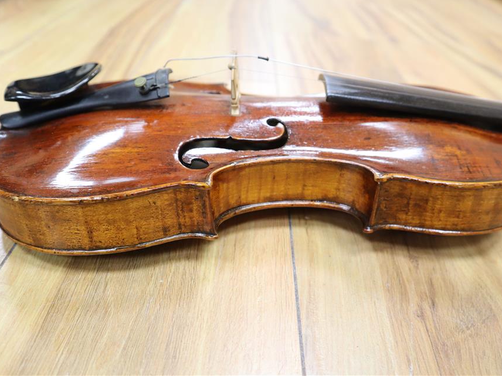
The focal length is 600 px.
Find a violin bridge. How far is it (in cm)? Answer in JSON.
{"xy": [234, 87], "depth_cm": 37.2}
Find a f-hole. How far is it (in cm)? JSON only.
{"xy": [231, 145], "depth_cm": 36.3}
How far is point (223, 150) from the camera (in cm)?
35.8
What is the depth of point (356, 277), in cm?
36.4
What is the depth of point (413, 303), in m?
0.352
